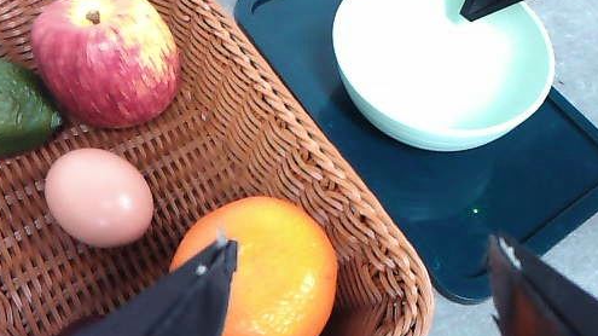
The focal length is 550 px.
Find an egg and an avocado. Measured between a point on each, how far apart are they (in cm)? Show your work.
Egg: pixel (98, 193), depth ≈ 26.7 cm
Avocado: pixel (11, 115), depth ≈ 28.4 cm
Offset across the image ≈ 6.5 cm
Depth offset = 28.4 - 26.7 = 1.7 cm
Distance = √(offset across the image² + depth offset²) = √(6.5² + 1.7²) = 6.7 cm
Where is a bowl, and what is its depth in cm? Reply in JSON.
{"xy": [443, 81], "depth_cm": 39.1}
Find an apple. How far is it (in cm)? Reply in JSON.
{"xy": [103, 45], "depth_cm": 27.8}
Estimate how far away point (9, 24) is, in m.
0.327
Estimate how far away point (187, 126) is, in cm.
34.2
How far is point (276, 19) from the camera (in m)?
0.409
